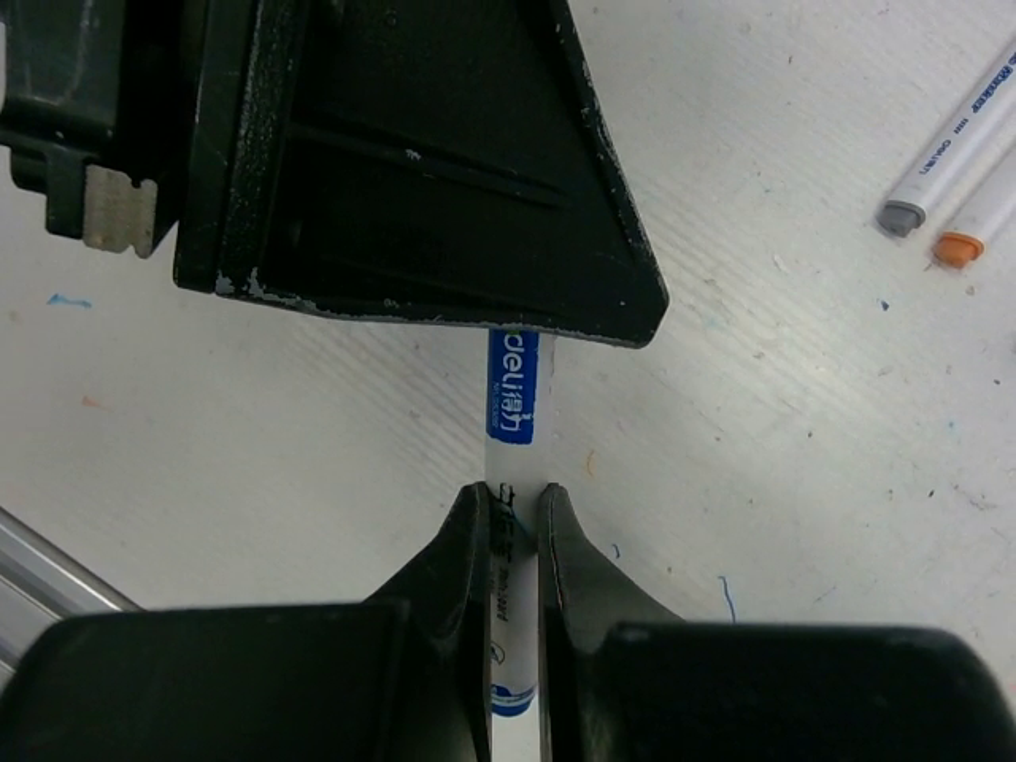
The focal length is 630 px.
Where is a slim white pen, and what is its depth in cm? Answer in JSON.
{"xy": [986, 110], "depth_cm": 18.6}
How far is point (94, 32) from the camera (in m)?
0.064
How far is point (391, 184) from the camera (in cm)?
9.4
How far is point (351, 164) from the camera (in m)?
0.091
